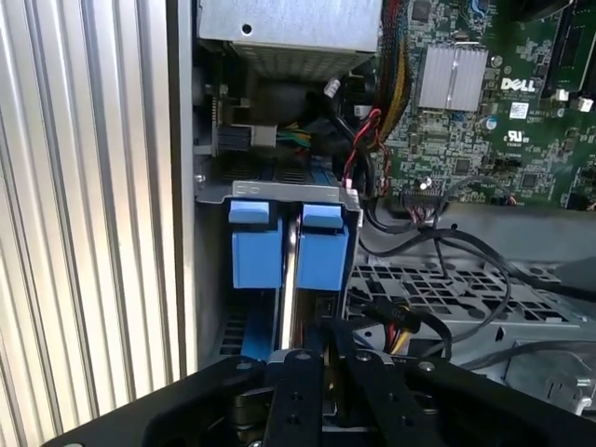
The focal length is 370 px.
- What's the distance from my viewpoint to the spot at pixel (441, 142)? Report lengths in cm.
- Around 28 cm.
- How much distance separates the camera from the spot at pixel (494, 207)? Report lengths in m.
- 0.31 m or so.
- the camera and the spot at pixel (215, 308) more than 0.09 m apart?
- Yes.
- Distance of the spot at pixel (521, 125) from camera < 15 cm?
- No.
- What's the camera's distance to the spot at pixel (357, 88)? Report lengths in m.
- That's 0.26 m.
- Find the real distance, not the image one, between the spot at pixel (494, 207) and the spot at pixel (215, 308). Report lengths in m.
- Around 0.24 m, point to point.
